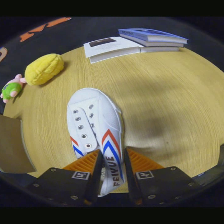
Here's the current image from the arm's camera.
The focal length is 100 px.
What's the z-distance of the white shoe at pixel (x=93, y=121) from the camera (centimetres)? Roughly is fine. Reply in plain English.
In camera coordinates, the white shoe at pixel (x=93, y=121) has a depth of 14 centimetres.
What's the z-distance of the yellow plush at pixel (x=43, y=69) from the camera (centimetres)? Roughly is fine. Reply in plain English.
In camera coordinates, the yellow plush at pixel (x=43, y=69) has a depth of 22 centimetres.
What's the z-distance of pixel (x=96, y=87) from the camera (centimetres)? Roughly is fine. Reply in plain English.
In camera coordinates, pixel (x=96, y=87) has a depth of 22 centimetres.
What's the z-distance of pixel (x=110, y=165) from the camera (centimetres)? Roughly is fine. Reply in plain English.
In camera coordinates, pixel (x=110, y=165) has a depth of 12 centimetres.
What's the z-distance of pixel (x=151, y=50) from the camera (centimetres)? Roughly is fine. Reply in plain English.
In camera coordinates, pixel (x=151, y=50) has a depth of 25 centimetres.
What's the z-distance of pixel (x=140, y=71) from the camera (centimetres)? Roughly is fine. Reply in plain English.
In camera coordinates, pixel (x=140, y=71) has a depth of 21 centimetres.
